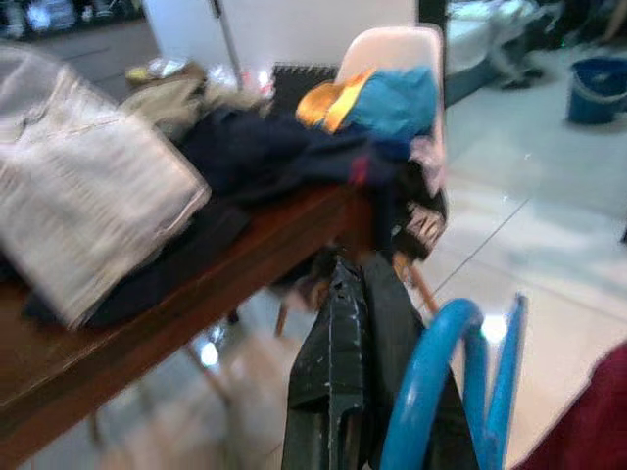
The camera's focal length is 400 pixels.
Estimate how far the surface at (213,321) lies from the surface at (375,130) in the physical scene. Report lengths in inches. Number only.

17.5

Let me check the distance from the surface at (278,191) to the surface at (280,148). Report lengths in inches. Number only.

1.7

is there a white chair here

yes

